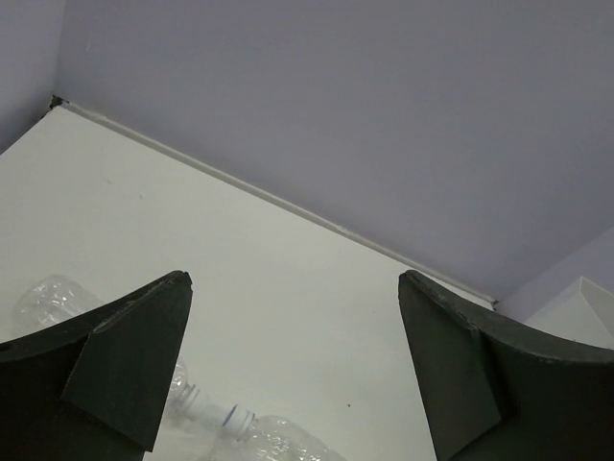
Prompt: I want the one farther from the camera, the spot at pixel column 108, row 84 or the spot at pixel column 458, row 385. Answer in a sentence.
Response: Ranking the spot at pixel column 108, row 84 and the spot at pixel column 458, row 385 by depth, the farther comes out as the spot at pixel column 108, row 84.

Prompt: How far back from the lens is the spot at pixel column 598, row 35? A rough figure will do. Answer in a sentence.
Response: The spot at pixel column 598, row 35 has a depth from the camera of 61 cm.

Prompt: What distance is there between the spot at pixel column 487, row 393 and the spot at pixel column 108, row 84? A rough figure will do. Answer in a sentence.
Response: The 3D distance between the spot at pixel column 487, row 393 and the spot at pixel column 108, row 84 comes to 78 cm.

